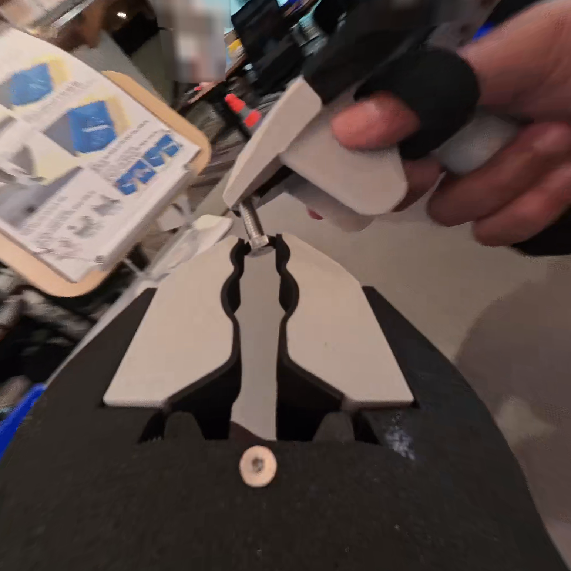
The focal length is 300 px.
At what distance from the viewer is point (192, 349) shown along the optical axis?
0.07 meters

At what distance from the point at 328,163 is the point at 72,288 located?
1.407ft

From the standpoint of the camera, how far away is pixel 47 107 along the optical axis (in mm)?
412

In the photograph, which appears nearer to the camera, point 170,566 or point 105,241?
point 170,566

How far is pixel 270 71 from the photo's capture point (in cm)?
249.2

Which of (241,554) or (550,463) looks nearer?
(241,554)

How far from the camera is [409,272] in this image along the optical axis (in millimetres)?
269

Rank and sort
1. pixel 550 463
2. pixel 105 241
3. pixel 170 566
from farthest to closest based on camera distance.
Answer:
pixel 105 241 → pixel 550 463 → pixel 170 566

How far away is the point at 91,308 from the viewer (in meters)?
1.72

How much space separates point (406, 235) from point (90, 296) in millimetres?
1946

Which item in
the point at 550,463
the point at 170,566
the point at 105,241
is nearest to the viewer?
the point at 170,566

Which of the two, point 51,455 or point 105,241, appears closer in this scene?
point 51,455

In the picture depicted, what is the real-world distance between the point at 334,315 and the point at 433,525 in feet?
0.15

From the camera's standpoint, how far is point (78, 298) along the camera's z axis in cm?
168.8

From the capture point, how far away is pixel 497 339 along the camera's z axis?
20.4cm

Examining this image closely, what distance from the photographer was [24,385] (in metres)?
2.84

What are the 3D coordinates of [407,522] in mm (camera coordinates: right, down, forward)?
(17, 34, 48)

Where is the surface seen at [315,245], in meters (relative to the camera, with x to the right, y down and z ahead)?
(0.035, -0.052, 0.365)

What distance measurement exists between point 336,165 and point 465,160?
0.06m

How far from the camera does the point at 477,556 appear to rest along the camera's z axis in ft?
0.15

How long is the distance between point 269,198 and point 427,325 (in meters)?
0.16

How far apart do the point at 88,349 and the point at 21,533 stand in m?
0.04

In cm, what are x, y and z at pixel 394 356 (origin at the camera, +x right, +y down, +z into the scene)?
(2.6, 1.6, 7.7)
